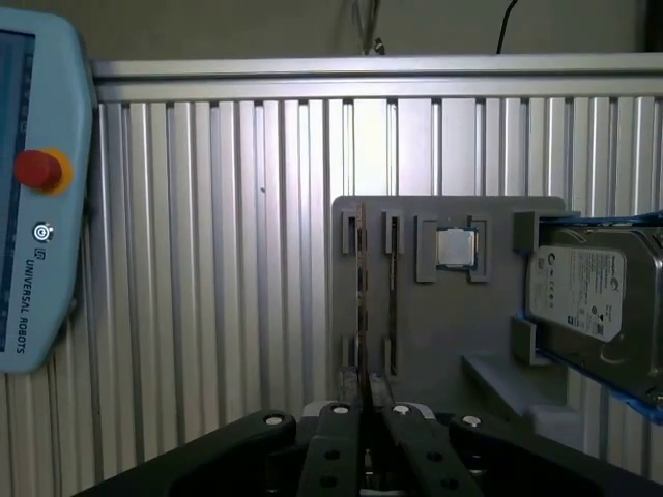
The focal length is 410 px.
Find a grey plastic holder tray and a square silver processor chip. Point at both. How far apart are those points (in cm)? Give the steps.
Grey plastic holder tray: pixel (454, 315), depth ≈ 36.5 cm
Square silver processor chip: pixel (457, 242), depth ≈ 35.2 cm
Offset across the image ≈ 6.4 cm
Depth offset = 36.5 − 35.2 = 1.3 cm
Distance = √(offset across the image² + depth offset²) = √(6.4² + 1.3²) = 6.5 cm
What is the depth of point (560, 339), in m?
0.307
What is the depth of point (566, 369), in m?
0.371
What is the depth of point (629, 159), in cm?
36.3
